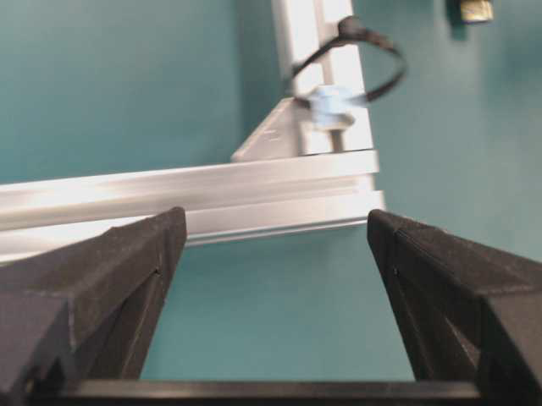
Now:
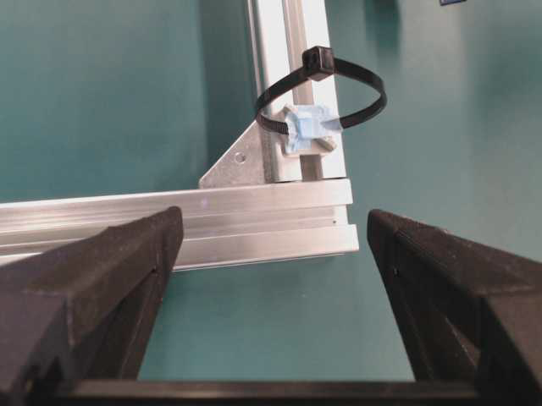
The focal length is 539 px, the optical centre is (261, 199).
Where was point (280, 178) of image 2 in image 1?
[308, 151]
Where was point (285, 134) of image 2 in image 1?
[309, 110]
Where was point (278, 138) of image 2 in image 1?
[306, 114]
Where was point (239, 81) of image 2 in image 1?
[263, 71]
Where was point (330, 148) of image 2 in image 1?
[351, 121]
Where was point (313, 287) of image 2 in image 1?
[341, 255]
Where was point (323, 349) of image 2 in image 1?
[354, 312]
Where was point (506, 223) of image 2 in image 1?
[521, 191]
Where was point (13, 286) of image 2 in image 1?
on the gripper
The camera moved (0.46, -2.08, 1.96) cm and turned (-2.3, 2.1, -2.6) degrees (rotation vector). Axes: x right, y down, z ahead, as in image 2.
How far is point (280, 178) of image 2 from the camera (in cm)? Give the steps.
In image 1: (308, 151)
Lens distortion: small
With the camera's turn undone = (308, 151) rotated by (2.3, -2.1, 2.6) degrees = (291, 131)
Parallax in y = 131 - 178 = -47 px
Pixels from centre = 131 - 199 = -68 px
Depth = (focal length * move down - pixels from centre * move ahead) / parallax = (539 * (-2.08) - (-68) * 1.96) / (-47) = (-1121.12 - (-133.28)) / (-47) = -987.84 / (-47) = 21.0 cm
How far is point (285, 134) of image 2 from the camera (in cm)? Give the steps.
In image 1: (309, 110)
Lens distortion: small
With the camera's turn undone = (309, 110) rotated by (2.3, -2.1, 2.6) degrees = (294, 90)
Parallax in y = 90 - 134 = -44 px
Pixels from centre = 90 - 199 = -109 px
Depth = (focal length * move down - pixels from centre * move ahead) / parallax = (539 * (-2.08) - (-109) * 1.96) / (-44) = (-1121.12 - (-213.64)) / (-44) = -907.48 / (-44) = 20.6 cm
